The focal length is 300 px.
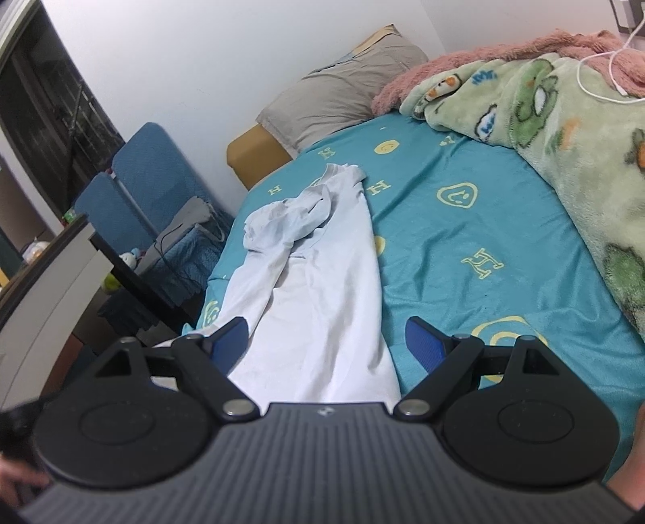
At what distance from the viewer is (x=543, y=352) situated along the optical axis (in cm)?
6.9

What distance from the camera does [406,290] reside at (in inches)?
13.51

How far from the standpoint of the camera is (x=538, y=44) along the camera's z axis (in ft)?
1.179

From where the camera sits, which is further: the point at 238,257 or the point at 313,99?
the point at 313,99

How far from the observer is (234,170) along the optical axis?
1.194 metres

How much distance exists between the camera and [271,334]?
407 millimetres

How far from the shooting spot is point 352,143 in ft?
2.849

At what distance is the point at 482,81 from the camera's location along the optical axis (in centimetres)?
51.2

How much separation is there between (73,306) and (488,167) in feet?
3.258

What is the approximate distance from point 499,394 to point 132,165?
159.1 cm

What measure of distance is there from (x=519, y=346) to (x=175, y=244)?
45.31 inches

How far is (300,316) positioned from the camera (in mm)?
400

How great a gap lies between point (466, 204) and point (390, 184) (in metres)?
0.177

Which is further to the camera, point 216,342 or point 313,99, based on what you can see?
point 313,99

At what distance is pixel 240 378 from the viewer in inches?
14.52

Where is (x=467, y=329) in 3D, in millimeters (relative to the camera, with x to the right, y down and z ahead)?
(135, 76, 261)

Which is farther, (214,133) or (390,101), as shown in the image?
(214,133)

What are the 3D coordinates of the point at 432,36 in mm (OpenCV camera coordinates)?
(468, -955, 1029)

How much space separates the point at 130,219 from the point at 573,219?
66.67 inches

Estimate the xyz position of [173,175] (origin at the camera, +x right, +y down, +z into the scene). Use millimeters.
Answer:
(-735, -360, 1269)

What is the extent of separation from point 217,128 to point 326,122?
548mm

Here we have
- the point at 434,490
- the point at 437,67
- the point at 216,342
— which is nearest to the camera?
the point at 434,490

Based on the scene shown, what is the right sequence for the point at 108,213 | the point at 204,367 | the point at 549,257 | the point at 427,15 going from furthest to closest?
the point at 108,213 > the point at 427,15 > the point at 549,257 > the point at 204,367
